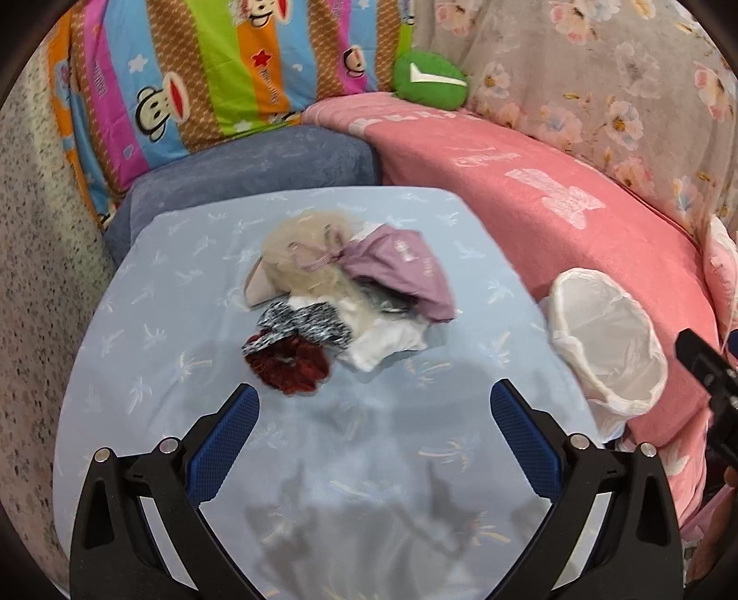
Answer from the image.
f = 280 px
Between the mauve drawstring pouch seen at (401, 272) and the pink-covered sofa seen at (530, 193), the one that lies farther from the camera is the pink-covered sofa.
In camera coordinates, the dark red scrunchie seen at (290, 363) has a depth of 245 mm.
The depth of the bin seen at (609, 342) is 391 mm.
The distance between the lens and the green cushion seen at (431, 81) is 945 mm.
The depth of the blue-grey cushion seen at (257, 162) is 646 mm.
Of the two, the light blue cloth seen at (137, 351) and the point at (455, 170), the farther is the point at (455, 170).
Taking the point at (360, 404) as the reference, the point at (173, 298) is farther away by 68 mm.
